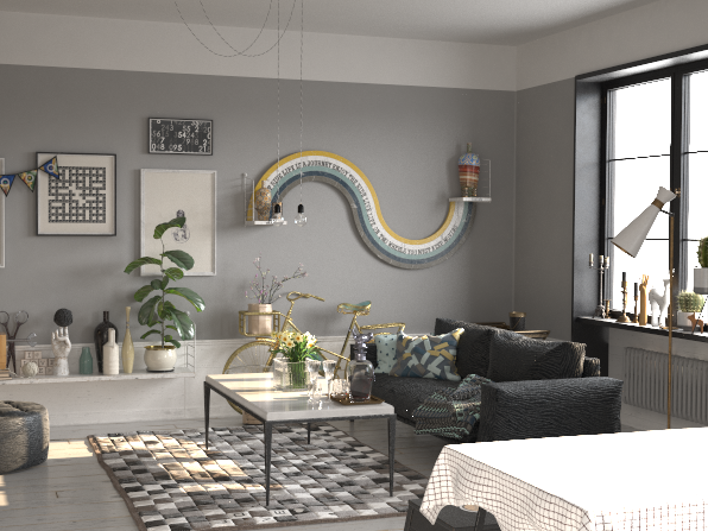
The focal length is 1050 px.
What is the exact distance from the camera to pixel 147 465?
6.34m

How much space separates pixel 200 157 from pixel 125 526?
3563 millimetres

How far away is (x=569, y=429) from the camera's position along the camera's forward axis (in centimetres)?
603

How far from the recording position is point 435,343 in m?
7.41

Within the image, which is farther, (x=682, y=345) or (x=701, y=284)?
(x=682, y=345)

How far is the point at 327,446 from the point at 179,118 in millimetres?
2753

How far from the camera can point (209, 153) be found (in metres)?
7.98

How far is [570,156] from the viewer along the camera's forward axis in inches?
321

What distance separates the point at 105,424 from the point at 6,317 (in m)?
1.06

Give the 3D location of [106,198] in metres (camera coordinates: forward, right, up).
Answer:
(7.72, -1.83, 0.49)

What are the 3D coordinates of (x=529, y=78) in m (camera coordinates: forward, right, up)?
(8.71, 1.44, 1.54)

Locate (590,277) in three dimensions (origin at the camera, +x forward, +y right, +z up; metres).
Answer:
(8.10, 1.81, -0.09)

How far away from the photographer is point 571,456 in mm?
3190

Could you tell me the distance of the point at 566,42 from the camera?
26.8ft

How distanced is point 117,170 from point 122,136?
10.3 inches

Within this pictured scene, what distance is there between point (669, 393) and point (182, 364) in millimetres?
3748

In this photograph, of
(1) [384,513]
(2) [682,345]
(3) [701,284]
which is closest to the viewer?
(1) [384,513]

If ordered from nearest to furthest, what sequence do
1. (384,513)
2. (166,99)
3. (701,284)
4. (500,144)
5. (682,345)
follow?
(384,513)
(701,284)
(682,345)
(166,99)
(500,144)

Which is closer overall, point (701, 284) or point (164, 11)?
point (701, 284)

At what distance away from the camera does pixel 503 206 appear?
351 inches

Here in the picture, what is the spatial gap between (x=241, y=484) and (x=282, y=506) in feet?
1.79

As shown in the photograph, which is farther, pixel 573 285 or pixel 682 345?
pixel 573 285

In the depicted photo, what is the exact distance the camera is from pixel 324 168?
27.2 ft
